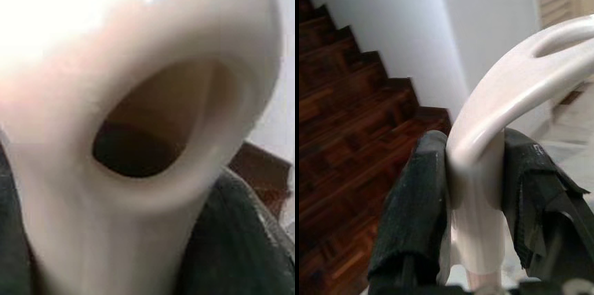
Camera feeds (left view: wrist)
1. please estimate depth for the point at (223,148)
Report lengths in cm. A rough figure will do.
6 cm
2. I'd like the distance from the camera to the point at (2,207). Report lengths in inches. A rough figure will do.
3 in
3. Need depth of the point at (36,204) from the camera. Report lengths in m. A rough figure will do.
0.06 m
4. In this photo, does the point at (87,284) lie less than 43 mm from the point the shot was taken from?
no
